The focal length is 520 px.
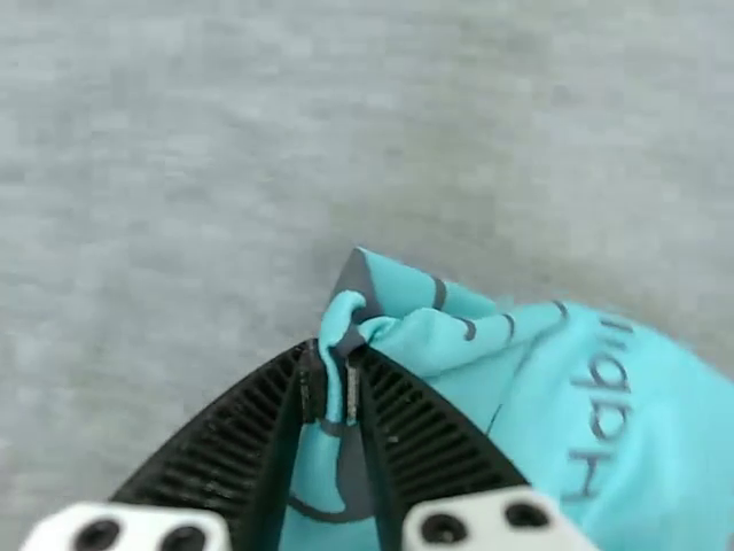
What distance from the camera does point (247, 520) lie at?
76 millimetres

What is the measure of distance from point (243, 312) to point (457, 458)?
0.313 feet

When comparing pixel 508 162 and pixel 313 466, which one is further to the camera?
pixel 508 162

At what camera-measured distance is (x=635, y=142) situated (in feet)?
0.723

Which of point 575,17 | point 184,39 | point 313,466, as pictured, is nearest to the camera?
point 313,466

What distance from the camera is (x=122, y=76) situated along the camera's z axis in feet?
0.516

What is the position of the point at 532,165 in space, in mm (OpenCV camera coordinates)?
(69, -40, 203)

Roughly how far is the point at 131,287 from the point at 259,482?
0.091m

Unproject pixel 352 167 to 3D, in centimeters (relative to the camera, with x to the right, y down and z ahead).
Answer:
(0.0, -3.5, 17.8)

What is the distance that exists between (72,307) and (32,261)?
0.017 meters

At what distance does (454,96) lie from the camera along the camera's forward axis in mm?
191

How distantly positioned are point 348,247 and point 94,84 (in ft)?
0.298

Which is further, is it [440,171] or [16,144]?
[440,171]

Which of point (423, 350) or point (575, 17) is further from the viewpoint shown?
point (575, 17)

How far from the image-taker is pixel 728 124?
23.9 centimetres

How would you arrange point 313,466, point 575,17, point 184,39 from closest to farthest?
point 313,466 → point 184,39 → point 575,17

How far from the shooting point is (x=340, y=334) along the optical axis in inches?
4.93

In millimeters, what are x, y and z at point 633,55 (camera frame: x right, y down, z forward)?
(118, -89, 220)

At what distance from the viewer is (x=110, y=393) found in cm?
15.4

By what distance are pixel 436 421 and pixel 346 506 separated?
47 mm

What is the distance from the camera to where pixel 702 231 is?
231mm

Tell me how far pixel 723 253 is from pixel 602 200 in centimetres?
7.1

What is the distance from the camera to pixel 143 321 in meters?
0.157
